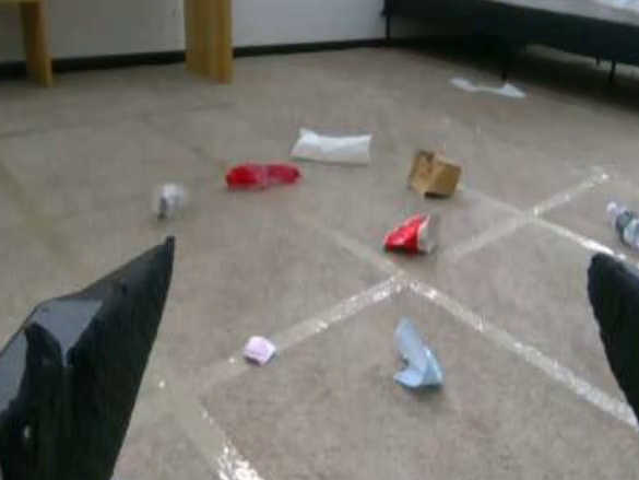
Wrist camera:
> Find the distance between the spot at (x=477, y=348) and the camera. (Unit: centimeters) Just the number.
97.7
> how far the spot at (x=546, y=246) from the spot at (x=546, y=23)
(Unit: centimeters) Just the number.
199.8
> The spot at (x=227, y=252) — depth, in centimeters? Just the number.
122.2
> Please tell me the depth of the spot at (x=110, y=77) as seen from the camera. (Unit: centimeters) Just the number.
249.6
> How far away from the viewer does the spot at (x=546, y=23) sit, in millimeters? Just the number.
2983
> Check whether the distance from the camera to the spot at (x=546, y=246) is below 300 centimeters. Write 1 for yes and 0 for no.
1
